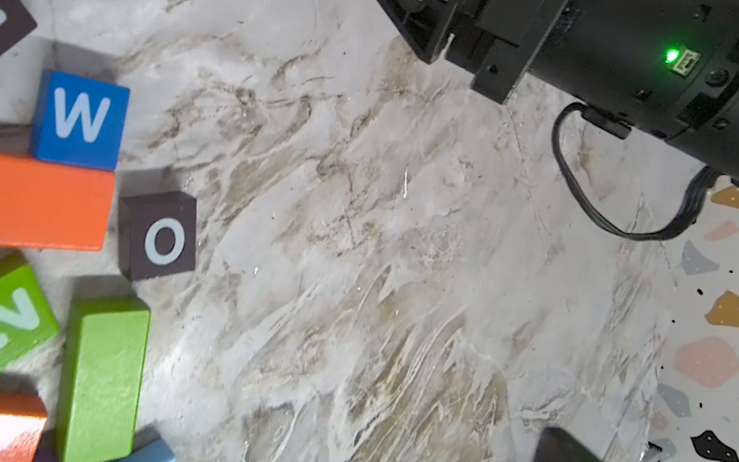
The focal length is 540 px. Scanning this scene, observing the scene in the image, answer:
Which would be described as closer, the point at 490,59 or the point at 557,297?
the point at 490,59

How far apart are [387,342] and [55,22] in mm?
255

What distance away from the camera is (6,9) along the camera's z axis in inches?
5.83

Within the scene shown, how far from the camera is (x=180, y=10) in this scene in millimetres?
205

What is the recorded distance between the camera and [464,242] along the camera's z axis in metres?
0.389

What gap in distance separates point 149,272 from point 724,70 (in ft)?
0.684

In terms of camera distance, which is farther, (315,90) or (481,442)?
(481,442)

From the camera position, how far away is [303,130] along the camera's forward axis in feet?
0.876

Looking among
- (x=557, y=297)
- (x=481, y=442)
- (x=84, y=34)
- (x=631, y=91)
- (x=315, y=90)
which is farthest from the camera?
(x=557, y=297)

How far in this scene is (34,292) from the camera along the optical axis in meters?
0.178

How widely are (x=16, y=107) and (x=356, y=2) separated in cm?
17.1

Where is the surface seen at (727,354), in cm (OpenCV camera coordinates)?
(39.1, 12.1, 73.1)

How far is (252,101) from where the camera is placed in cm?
24.1

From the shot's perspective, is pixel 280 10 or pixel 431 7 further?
pixel 280 10

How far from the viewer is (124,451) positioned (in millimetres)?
220

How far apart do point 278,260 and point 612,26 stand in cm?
17.0

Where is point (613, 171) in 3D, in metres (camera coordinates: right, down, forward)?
(0.206, -0.053, 0.525)

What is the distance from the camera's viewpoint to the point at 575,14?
19.2 cm

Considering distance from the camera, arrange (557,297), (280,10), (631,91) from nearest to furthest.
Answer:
(631,91) → (280,10) → (557,297)

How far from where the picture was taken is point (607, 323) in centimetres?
59.0

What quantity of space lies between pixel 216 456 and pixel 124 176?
0.476 feet

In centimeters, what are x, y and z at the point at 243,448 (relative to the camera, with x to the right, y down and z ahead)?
(-6.7, 10.4, 28.9)

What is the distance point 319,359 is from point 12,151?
19.5cm
